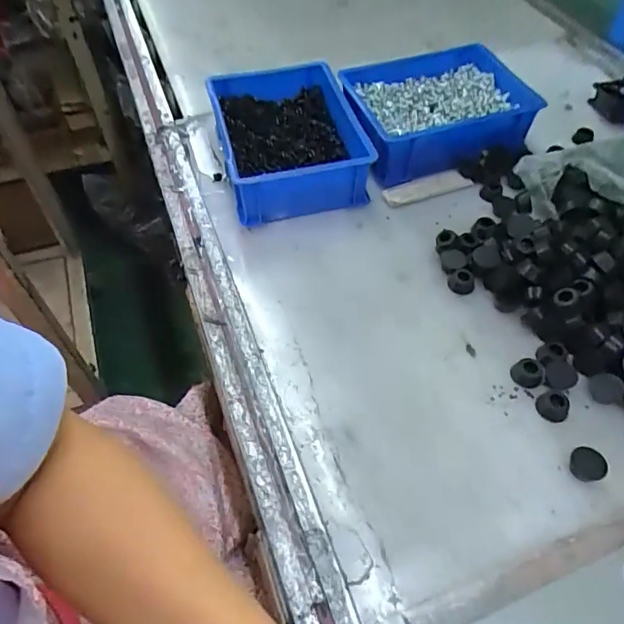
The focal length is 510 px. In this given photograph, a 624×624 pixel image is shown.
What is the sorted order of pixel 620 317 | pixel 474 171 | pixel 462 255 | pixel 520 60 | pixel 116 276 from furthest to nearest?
pixel 116 276 > pixel 520 60 > pixel 474 171 > pixel 462 255 > pixel 620 317

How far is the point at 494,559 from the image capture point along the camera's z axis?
0.34 meters

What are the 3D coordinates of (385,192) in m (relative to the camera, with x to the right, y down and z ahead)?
(0.080, -0.131, 0.555)

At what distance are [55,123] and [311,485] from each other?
1.10 meters

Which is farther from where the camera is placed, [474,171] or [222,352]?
[474,171]

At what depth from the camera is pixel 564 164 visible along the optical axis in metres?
0.51

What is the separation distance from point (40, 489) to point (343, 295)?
28.5cm

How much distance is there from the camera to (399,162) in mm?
550

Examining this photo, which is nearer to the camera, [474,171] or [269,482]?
[269,482]

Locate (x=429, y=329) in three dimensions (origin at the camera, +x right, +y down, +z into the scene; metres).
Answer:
(0.105, 0.016, 0.453)

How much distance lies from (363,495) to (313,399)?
0.09 meters

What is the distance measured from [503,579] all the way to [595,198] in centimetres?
35.0

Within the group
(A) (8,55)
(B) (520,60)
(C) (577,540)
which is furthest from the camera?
(A) (8,55)

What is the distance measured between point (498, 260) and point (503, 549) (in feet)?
0.85

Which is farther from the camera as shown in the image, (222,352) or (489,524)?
(222,352)

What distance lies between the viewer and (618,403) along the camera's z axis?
40.5 centimetres

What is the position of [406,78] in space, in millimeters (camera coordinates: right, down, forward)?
(113, -280, 610)

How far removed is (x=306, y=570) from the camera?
34.0 cm

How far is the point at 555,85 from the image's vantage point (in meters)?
0.72

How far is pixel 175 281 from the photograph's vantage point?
1458mm

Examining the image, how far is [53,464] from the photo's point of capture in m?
0.29

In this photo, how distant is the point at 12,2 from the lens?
121.8 cm

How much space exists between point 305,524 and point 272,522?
2.3 cm
